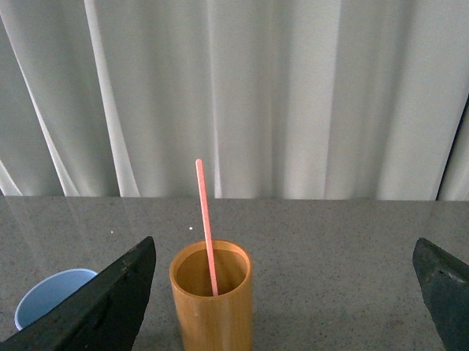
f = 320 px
How much left-right adjustment before the fingers are lined up with the chopstick at pixel (206, 223)? Roughly is fine. -> left 0.06 m
From the wrist camera view, is the holder at pixel (211, 308) on the gripper's left side? -> yes
From the jaws, how far left or right is the blue cup at pixel (47, 293)? Roughly is fine. -> left 0.23 m
the depth at the holder at pixel (211, 308)? Roughly is fine. -> 0.28 m
